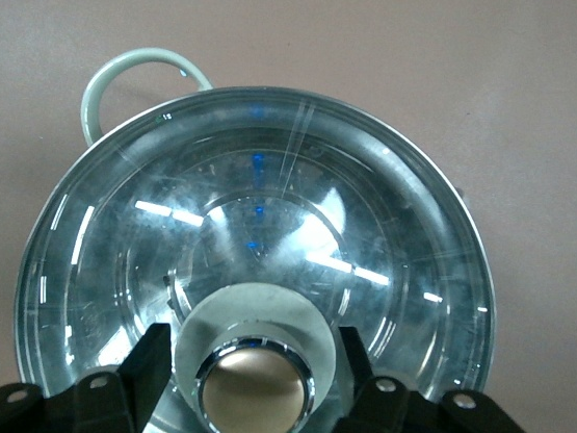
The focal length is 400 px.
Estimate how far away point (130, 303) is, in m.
0.249
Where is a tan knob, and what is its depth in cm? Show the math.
Location: (253, 395)
Edges: (219, 361), (289, 432)
Apparent span = sqrt((289 - 219)^2 + (432 - 361)^2) = 100 px
Real span ≈ 3.7 cm
Distance = focal length * real span / apparent span = 400 * 3.7 / 100 = 14.8 cm
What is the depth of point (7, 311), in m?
0.333
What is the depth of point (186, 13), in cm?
32.0
